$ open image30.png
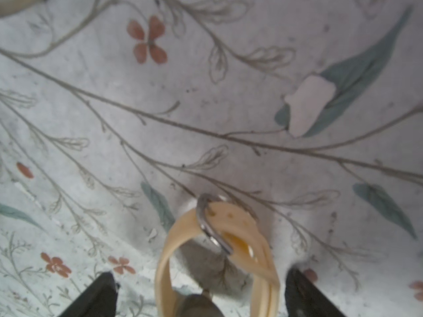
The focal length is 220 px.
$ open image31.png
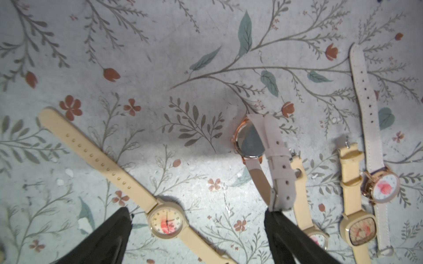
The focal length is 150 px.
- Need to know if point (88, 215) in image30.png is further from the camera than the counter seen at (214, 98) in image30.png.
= yes
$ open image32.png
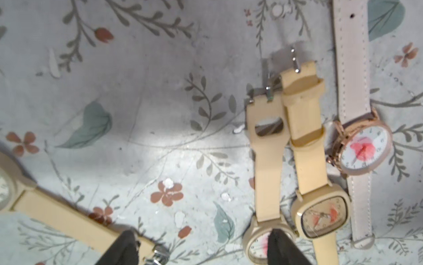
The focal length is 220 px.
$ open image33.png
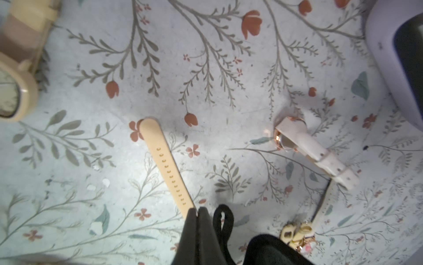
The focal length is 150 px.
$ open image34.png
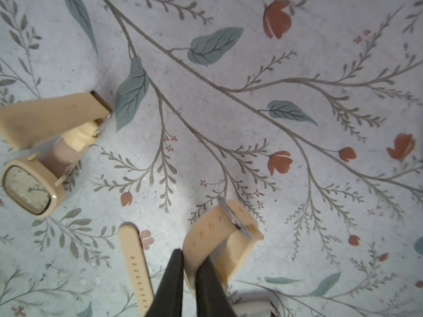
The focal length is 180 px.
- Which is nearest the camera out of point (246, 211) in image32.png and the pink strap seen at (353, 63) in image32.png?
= pink strap seen at (353, 63) in image32.png
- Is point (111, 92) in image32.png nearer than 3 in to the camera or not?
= no
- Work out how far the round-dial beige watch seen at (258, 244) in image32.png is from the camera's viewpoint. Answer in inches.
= 5.9
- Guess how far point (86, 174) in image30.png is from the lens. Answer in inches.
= 3.5
